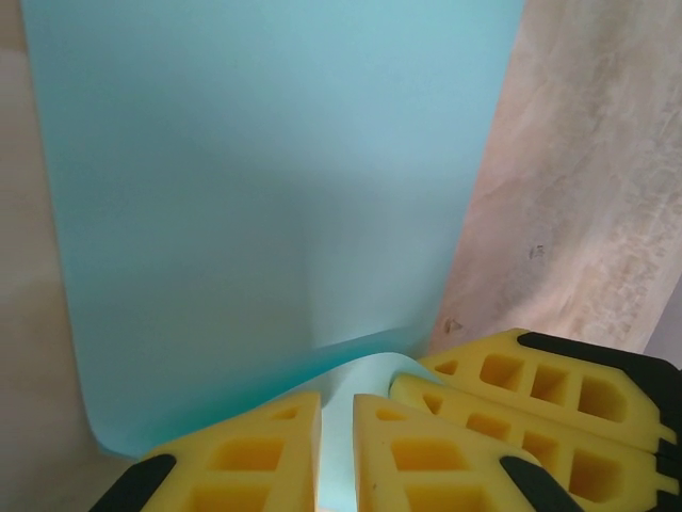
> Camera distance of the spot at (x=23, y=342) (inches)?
The spot at (x=23, y=342) sits about 2.3 in away.
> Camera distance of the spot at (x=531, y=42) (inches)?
The spot at (x=531, y=42) sits about 4.3 in away.
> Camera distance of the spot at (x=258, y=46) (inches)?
The spot at (x=258, y=46) sits about 2.5 in away.
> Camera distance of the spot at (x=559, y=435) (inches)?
The spot at (x=559, y=435) sits about 3.4 in away.
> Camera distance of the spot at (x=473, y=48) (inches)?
The spot at (x=473, y=48) sits about 3.8 in away.
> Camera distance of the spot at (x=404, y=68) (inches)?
The spot at (x=404, y=68) sits about 3.3 in away.
